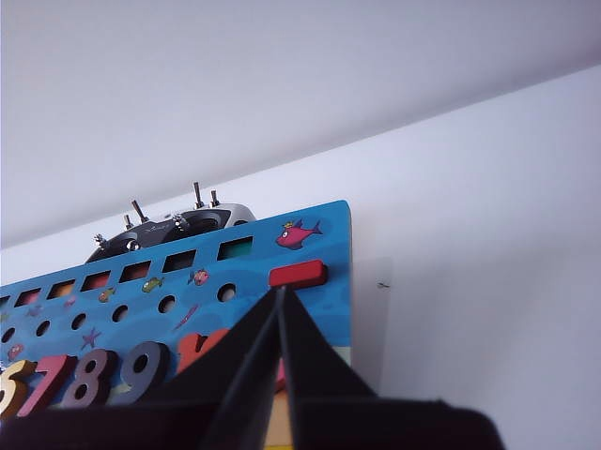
(1) How long do you think the small red bar is? Give it in cm. Roughly is fine. Number only.
Solution: 3
